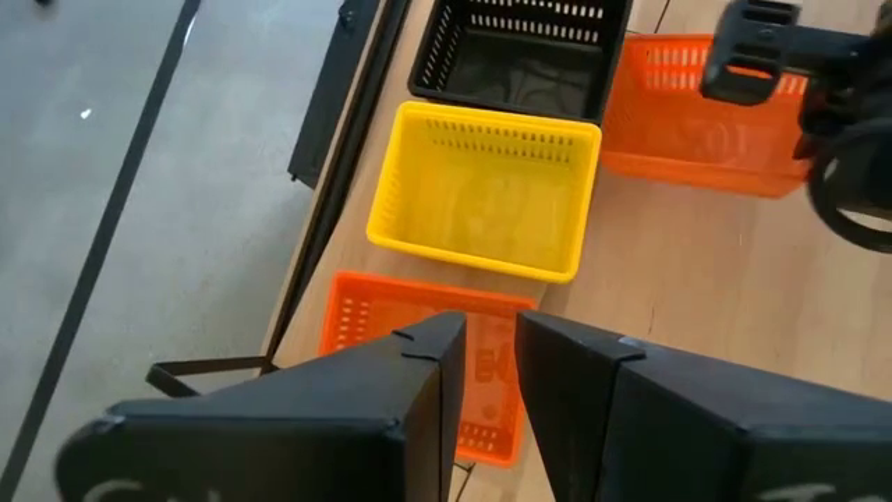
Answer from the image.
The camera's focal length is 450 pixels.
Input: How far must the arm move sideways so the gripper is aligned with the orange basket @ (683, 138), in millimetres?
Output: Right: 200 millimetres.
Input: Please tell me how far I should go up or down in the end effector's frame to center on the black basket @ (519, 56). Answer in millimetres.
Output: Up: 90 millimetres.
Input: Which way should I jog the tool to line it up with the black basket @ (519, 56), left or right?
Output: Right.
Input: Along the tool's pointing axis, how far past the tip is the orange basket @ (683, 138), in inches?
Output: 12.7 inches.
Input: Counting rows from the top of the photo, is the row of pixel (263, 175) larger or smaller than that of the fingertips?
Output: Smaller.
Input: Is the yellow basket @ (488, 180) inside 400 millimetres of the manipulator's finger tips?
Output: Yes.
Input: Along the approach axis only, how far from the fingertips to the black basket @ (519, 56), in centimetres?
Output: 39.6 centimetres.
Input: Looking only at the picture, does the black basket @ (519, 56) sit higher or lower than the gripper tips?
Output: Higher.
